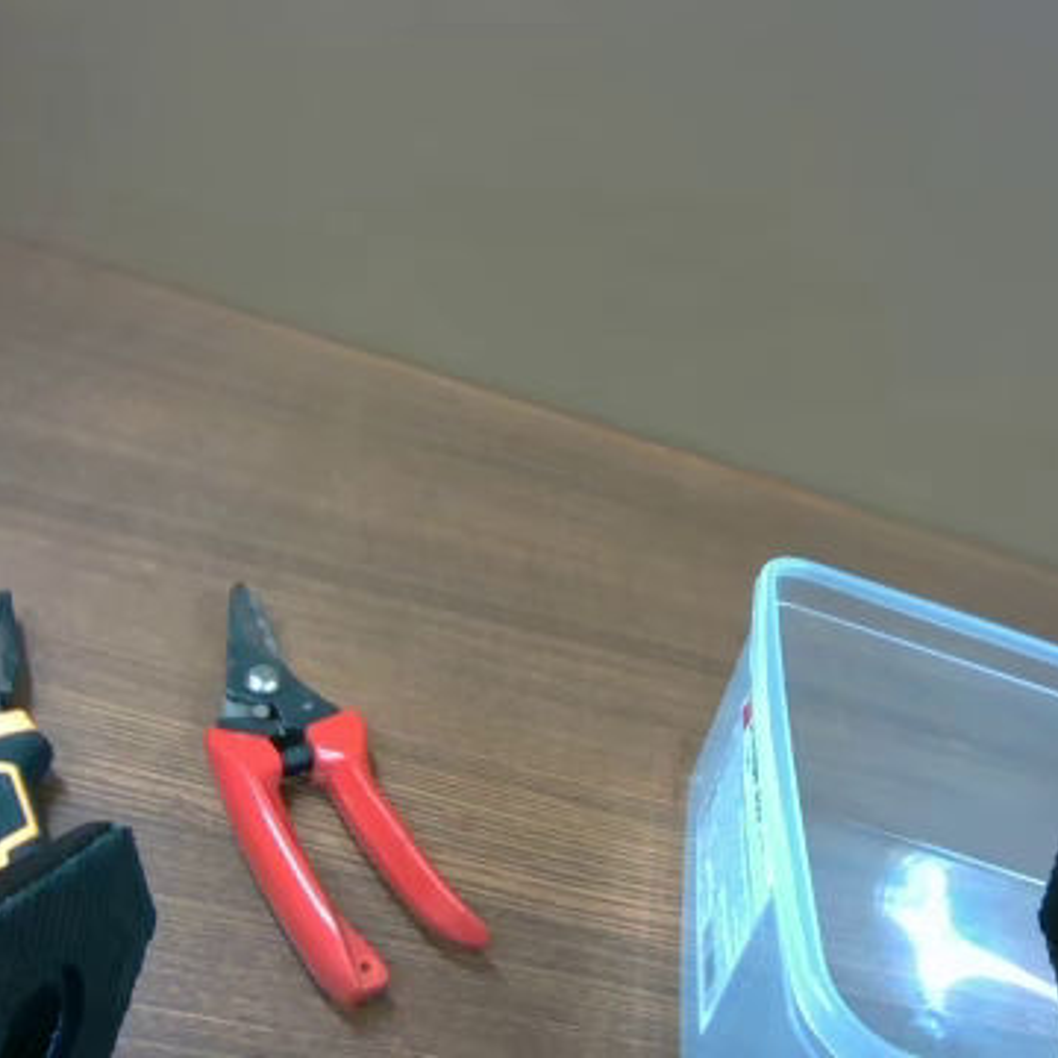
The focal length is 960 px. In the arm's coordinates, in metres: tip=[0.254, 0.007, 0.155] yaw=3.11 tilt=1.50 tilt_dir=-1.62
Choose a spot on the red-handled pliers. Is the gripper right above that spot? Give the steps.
Red-handled pliers: at (286, 733)
Spot straight below the gripper: below the image
Error right in the image ≈ -0.054 m
Error up in the image ≈ 0.167 m
Image right, in the arm's axes = (cos(yaw), sin(yaw)) = (cos(3.11), sin(3.11)) = (-1.000, 0.032)
Image up, in the arm's axes = (-sin(yaw), cos(yaw)) = (-0.032, -1.000)
Move = error right × image right + error up × image up = -0.054 × (-1.000, 0.032) + 0.167 × (-0.032, -1.000) = (0.049, -0.169) m
Goal = tip + move = (0.254, 0.007) + (0.049, -0.169) = (0.303, -0.162) m
Distance to move = √(0.049² + (-0.169)²) = 0.176 m
Lined up (within 0.02 m)? 0.176 ≥ 0.02, so no
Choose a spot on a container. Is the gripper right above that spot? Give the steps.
Container: at (918, 739)
Spot straight below the gripper: below the image
Error right in the image ≈ 0.162 m
Error up in the image ≈ 0.200 m
Image right, in the arm's axes = (cos(yaw), sin(yaw)) = (cos(3.11), sin(3.11)) = (-1.000, 0.032)
Image up, in the arm's axes = (-sin(yaw), cos(yaw)) = (-0.032, -1.000)
Move = error right × image right + error up × image up = 0.162 × (-1.000, 0.032) + 0.200 × (-0.032, -1.000) = (-0.168, -0.195) m
Goal = tip + move = (0.254, 0.007) + (-0.168, -0.195) = (0.086, -0.188) m
Distance to move = √((-0.168)² + (-0.195)²) = 0.257 m
Lined up (within 0.02 m)? 0.257 ≥ 0.02, so no
